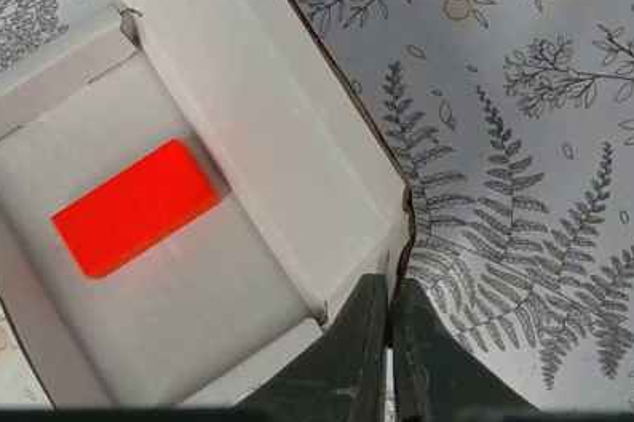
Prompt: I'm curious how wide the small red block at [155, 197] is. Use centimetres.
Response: Approximately 2.7 cm.

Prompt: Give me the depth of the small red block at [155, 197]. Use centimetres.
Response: That's 23.4 cm.

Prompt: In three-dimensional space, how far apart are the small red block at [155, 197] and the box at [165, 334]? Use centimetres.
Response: Looks like 5.0 cm.

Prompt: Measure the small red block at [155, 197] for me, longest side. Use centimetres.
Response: Around 5.2 cm long.

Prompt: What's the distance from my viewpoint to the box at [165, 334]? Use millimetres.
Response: Roughly 245 mm from the viewpoint.

